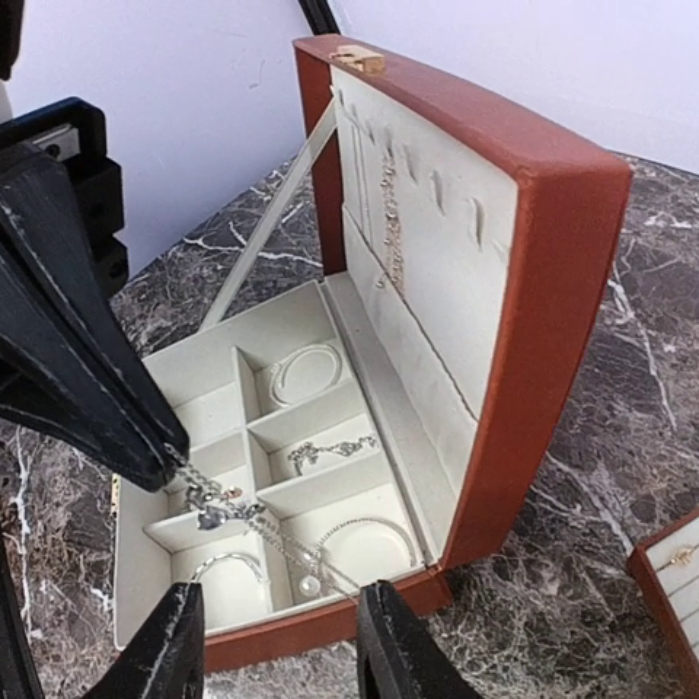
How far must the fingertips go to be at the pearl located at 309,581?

About 188 millimeters.

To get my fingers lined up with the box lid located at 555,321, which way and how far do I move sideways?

Right by 63 millimeters.

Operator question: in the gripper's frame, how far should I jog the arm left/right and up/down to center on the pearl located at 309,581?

Right by 16 millimeters / down by 145 millimeters.

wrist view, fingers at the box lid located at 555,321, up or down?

Up.

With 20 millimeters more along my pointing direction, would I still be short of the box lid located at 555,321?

Yep.

